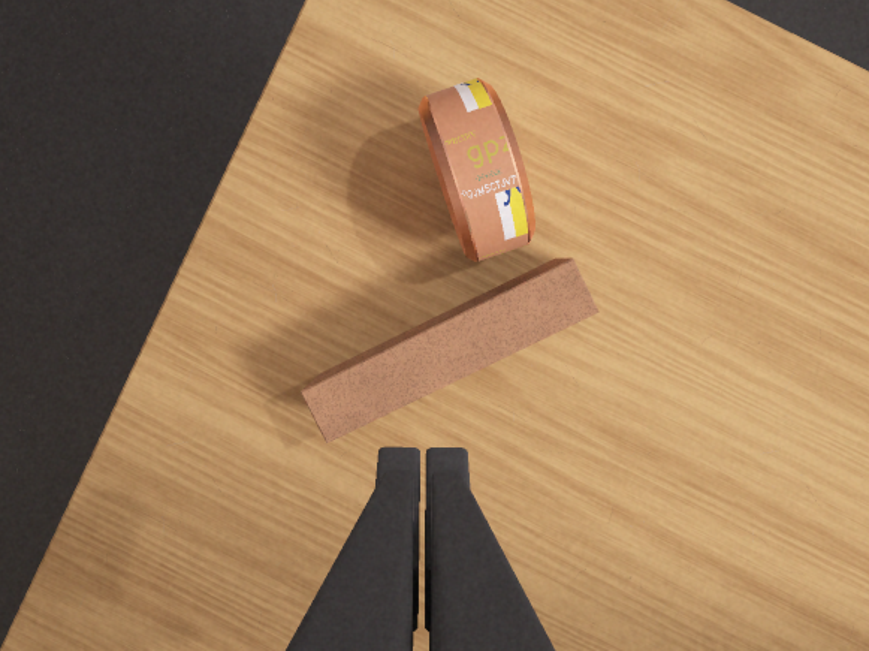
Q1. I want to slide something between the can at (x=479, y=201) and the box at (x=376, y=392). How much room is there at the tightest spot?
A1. roughly 1.5 centimetres

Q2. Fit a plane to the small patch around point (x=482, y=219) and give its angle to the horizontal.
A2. roughly 36 deg

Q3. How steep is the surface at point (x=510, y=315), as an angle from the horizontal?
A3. roughly 0 deg

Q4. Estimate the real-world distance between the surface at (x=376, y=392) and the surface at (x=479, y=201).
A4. roughly 10.9 centimetres

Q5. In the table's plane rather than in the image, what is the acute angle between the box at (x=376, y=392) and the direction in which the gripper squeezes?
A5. roughly 27 deg

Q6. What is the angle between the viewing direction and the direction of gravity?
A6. roughly 6 deg

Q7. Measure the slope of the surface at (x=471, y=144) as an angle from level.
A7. roughly 10 deg

